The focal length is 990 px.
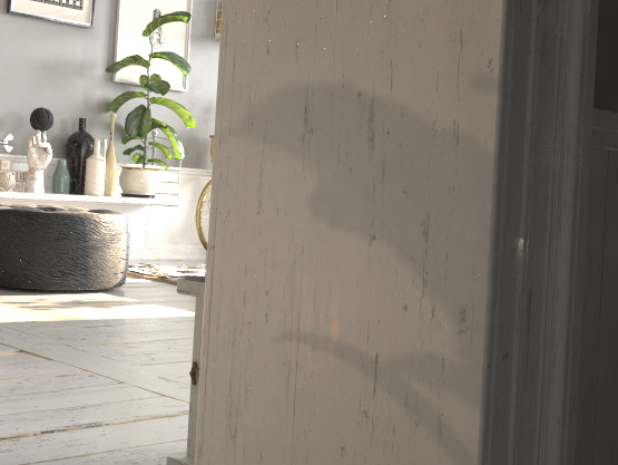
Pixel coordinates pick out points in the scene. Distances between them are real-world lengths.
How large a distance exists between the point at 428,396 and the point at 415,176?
0.23m

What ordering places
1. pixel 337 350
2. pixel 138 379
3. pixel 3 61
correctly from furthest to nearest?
pixel 3 61, pixel 138 379, pixel 337 350

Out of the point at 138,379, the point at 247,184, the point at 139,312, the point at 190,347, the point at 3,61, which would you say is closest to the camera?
the point at 247,184

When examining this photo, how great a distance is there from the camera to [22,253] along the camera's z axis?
3.98 meters

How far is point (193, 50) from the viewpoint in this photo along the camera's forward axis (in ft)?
20.9

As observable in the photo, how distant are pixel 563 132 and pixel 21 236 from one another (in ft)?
10.7

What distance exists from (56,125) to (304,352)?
481 centimetres

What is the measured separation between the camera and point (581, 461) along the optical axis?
4.04ft

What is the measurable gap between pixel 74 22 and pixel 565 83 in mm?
5019

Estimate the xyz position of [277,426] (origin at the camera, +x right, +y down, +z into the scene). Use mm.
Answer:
(-38, 228, 1185)

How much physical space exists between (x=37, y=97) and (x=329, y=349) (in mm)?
4792

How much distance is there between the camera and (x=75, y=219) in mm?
4036

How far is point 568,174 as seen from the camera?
3.43 ft

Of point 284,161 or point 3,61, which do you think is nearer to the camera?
point 284,161

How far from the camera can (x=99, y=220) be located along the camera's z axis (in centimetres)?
411

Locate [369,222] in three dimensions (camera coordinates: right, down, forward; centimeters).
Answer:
(7, -1, 109)

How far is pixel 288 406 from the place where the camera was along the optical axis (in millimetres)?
1172

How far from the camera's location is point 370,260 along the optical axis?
1.09 meters

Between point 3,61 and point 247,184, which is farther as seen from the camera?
point 3,61

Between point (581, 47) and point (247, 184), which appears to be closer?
point (581, 47)

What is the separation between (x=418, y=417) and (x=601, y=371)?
1.05ft

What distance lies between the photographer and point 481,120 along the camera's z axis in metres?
1.00

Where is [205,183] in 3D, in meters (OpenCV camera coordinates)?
(-0.69, -0.33, 6.55)
